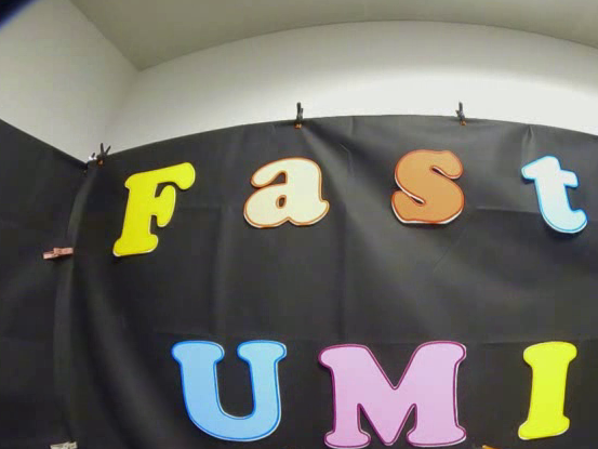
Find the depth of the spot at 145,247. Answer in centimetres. 104.5
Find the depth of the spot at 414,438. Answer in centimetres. 65.8
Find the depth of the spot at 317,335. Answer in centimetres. 81.9
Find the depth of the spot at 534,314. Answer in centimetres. 71.5
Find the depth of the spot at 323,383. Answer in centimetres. 76.6
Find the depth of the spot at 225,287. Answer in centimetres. 92.5
